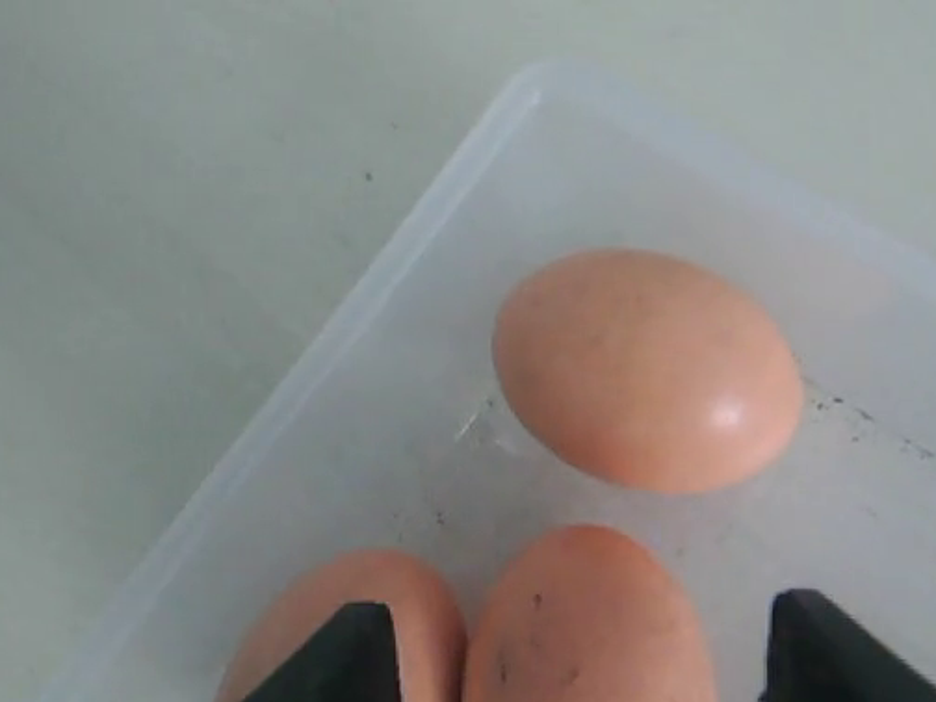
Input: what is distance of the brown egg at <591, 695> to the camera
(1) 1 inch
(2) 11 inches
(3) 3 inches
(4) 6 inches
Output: 4
